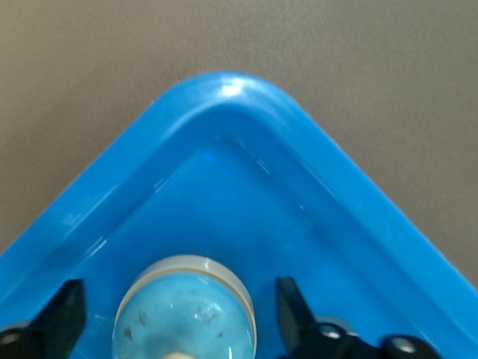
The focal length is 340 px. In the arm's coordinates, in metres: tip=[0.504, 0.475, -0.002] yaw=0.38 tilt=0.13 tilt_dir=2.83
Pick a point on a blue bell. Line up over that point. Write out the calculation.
Blue bell: at (183, 320)
Spot straight below the gripper: (180, 285)
Gap right in the image ≈ 0.007 m
Gap up in the image ≈ 0.001 m
Image right, in the arm's axes = (cos(yaw), sin(yaw)) = (cos(0.38), sin(0.38)) = (0.929, 0.371)
Image up, in the arm's axes = (-sin(yaw), cos(yaw)) = (-0.371, 0.929)
Move = gap right · image right + gap up · image up = 0.007 · (0.929, 0.371) + 0.001 · (-0.371, 0.929) = (0.006, 0.004) m
New position = tip + move = (0.504, 0.475) + (0.006, 0.004) = (0.510, 0.479) m
Length of the move = √(0.006² + 0.004²) = 0.007 m
Lined up already (within 0.02 m)? 0.007 < 0.02, so yes
